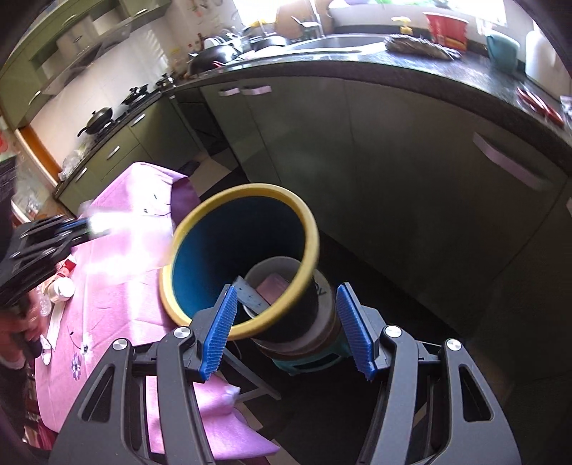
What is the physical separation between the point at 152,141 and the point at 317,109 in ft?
5.470

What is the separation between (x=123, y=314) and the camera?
0.220 metres

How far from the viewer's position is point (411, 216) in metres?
0.447

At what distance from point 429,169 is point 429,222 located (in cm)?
13.7

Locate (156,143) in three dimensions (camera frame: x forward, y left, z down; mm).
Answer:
(1530, 1080, -788)

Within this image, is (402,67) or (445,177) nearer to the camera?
(402,67)

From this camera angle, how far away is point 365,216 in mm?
615

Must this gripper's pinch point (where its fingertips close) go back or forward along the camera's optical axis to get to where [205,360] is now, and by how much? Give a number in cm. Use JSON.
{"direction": "back", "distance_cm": 6.3}

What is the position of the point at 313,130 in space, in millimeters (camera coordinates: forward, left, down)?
(513, -76, -267)

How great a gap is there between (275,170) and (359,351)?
34.54 inches

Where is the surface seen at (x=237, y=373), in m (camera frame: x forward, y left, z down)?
(0.764, 0.190, 0.565)

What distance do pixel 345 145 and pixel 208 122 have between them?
91.3 cm

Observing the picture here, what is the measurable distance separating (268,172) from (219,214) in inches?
25.74

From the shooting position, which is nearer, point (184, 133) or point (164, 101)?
point (164, 101)

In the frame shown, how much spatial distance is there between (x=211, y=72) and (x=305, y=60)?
0.608m

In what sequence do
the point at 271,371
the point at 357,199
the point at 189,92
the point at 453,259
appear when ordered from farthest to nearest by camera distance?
1. the point at 189,92
2. the point at 271,371
3. the point at 357,199
4. the point at 453,259

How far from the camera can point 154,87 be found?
1.482 metres

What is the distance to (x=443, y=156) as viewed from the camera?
0.275 m

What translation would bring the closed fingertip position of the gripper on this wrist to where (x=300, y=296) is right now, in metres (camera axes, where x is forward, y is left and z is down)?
(0.105, -0.017, 0.030)

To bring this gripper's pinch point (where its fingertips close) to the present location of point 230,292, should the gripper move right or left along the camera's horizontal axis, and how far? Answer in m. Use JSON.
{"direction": "left", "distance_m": 0.029}

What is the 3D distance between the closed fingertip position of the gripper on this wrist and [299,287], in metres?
0.109

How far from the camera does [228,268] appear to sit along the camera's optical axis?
1.371 feet

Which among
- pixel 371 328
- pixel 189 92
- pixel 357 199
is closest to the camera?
pixel 371 328

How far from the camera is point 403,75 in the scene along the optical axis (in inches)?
8.86

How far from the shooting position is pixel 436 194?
0.342 meters

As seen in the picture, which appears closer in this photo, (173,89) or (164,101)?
(173,89)

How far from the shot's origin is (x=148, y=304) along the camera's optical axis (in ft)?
0.807
